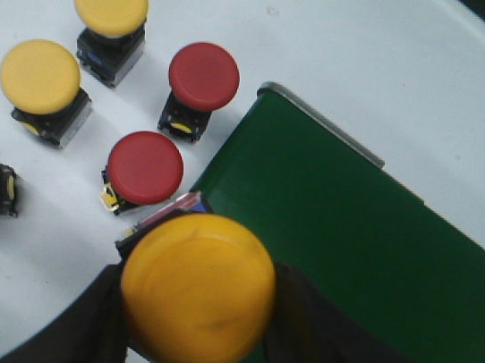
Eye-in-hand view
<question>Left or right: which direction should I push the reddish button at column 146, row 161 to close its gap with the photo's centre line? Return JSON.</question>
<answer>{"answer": "right"}</answer>
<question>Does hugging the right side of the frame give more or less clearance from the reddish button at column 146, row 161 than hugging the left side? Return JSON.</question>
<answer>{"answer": "more"}</answer>
